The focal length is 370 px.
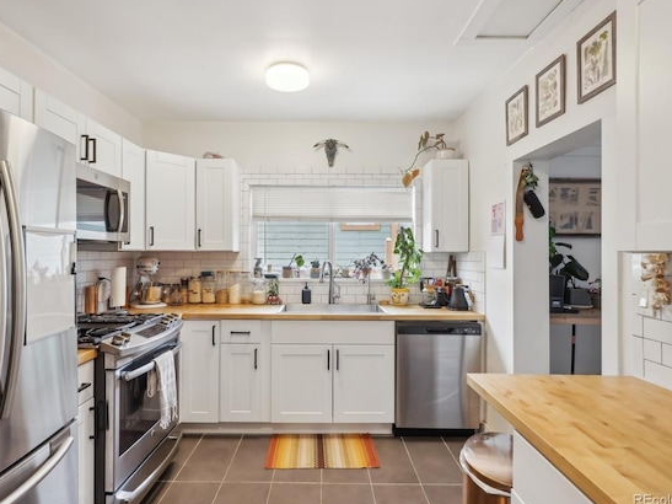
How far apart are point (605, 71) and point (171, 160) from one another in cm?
283

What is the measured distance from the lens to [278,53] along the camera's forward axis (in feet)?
7.28

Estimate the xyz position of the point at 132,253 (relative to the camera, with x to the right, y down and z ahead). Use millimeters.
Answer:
(-1831, 16, 3253)

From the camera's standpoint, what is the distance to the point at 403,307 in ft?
10.6

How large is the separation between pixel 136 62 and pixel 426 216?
97.3 inches

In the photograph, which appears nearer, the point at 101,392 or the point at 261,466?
the point at 101,392

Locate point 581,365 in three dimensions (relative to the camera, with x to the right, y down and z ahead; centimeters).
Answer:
(188, 87, 296)

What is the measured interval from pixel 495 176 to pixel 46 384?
2.74 m

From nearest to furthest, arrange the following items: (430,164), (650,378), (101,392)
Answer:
(650,378), (101,392), (430,164)

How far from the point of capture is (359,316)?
9.07 ft

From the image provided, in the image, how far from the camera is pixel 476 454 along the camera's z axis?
56.6 inches

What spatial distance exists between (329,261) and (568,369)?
2.09 metres

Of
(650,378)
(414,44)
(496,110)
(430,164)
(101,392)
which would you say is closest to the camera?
(650,378)

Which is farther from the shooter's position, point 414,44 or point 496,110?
point 496,110

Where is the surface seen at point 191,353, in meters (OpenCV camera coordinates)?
(-1.08, 0.75, 2.73)

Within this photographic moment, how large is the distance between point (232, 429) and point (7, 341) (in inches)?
81.6

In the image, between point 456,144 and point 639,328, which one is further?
point 456,144

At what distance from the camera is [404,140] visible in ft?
11.4

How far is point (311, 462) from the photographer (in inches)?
96.8

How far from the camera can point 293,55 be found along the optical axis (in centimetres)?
225

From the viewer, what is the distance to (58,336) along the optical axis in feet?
4.35

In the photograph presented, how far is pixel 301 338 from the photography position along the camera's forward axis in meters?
2.78

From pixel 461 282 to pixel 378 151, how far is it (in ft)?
4.55
